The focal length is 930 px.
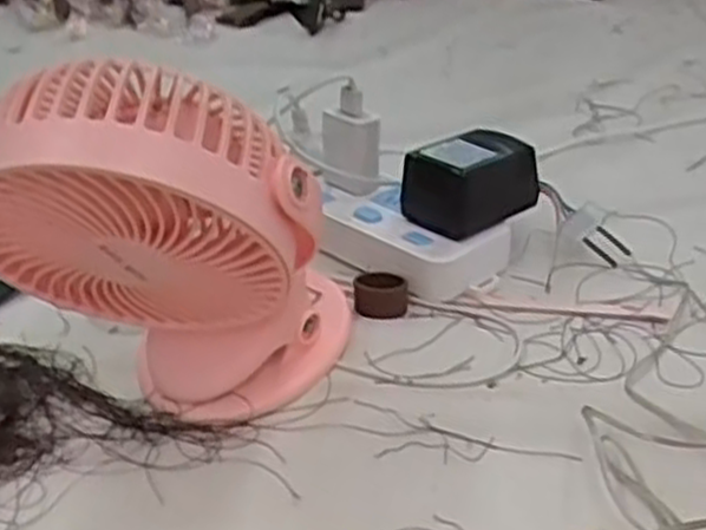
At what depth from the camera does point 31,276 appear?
41.8 cm

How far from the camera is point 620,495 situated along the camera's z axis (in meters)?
0.405

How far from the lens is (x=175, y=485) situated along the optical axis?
1.394 ft

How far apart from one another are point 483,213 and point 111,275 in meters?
0.224

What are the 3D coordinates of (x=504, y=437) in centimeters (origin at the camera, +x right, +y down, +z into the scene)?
(7.2, 8.2, 43.5)

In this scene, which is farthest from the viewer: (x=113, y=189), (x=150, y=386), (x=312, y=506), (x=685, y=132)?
(x=685, y=132)

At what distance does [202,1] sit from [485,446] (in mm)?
663

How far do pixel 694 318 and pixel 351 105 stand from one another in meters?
0.234

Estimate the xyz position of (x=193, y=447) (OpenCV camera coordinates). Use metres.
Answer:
(-0.077, 0.088, 0.445)

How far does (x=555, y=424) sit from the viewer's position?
1.444ft

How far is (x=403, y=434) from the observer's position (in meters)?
0.440

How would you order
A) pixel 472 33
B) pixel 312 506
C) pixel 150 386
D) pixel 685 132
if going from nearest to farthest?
pixel 312 506 < pixel 150 386 < pixel 685 132 < pixel 472 33

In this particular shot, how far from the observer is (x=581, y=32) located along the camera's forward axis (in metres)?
0.860

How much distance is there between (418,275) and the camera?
522 millimetres

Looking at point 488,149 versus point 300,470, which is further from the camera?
point 488,149

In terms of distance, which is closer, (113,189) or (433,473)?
(113,189)

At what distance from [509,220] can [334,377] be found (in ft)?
0.497

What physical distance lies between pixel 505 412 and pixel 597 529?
7.5 centimetres

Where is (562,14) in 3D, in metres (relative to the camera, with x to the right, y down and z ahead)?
(0.204, -0.242, 0.908)

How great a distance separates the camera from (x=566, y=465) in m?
0.424

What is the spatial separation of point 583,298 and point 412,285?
0.323ft

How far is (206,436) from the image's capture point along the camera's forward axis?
451 millimetres

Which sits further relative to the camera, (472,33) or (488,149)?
(472,33)
